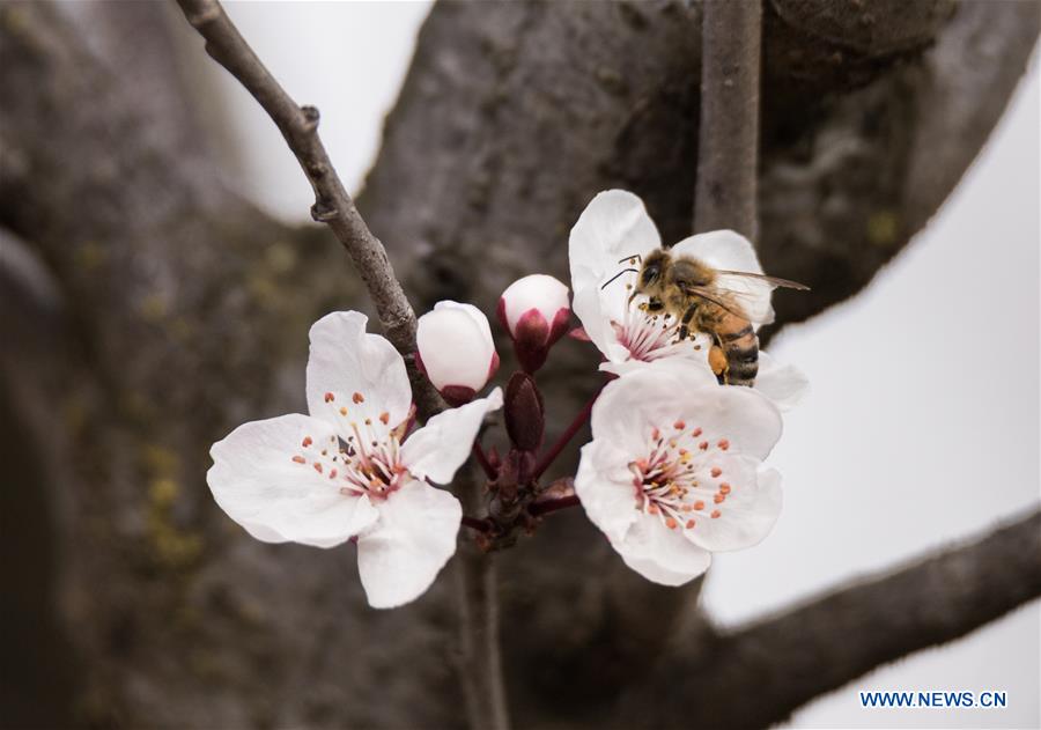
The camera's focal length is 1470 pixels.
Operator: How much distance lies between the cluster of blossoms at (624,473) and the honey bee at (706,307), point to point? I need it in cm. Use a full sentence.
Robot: The straight-line distance between the cluster of blossoms at (624,473) and the honey bee at (706,307) is 2.2 cm.
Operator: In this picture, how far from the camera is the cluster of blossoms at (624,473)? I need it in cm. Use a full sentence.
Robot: The camera sees the cluster of blossoms at (624,473) at a depth of 12.0 cm.
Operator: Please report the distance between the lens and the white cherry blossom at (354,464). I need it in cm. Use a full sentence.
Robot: Seen from the camera, the white cherry blossom at (354,464) lies at a depth of 12.6 cm.
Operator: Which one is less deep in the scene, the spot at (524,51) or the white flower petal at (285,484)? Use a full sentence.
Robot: Comparing how far the spot at (524,51) and the white flower petal at (285,484) are from the camera, the nearer is the white flower petal at (285,484).
